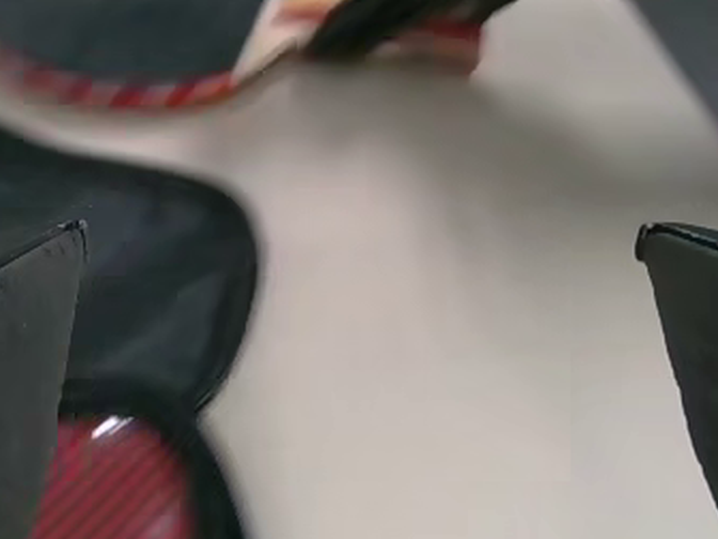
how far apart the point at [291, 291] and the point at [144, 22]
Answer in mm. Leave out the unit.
214

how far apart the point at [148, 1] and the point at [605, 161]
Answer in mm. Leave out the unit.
261

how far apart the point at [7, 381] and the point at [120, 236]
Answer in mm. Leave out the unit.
248

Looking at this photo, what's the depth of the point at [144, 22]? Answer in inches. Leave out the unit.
17

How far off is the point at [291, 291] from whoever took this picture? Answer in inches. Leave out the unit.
12

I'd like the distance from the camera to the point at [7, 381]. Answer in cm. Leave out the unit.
8

